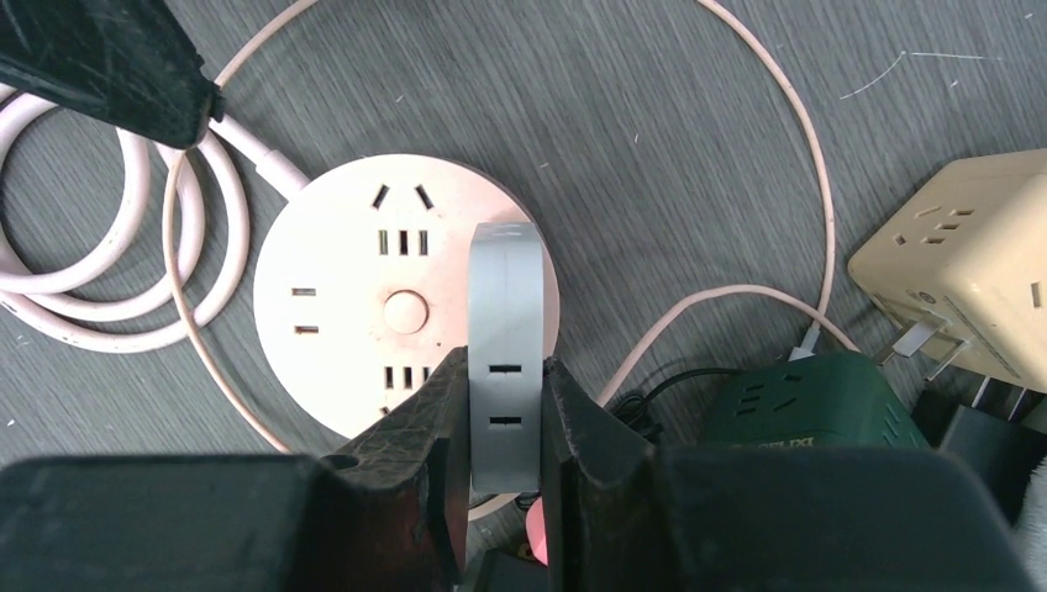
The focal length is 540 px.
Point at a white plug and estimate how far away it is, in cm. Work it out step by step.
Location: (361, 271)
Edges: (276, 374), (478, 172)
Span in pixels = √((478 − 276)² + (374 − 172)²) = 286 px
Physical span ≈ 9.3 cm
Distance from the camera = focal length × physical span / span in pixels = 540 × 9.3 / 286 = 17.6 cm
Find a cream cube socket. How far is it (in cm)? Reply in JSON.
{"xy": [947, 268], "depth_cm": 16.0}
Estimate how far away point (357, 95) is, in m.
0.192
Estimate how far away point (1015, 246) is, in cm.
15.5
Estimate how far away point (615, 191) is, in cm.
20.2
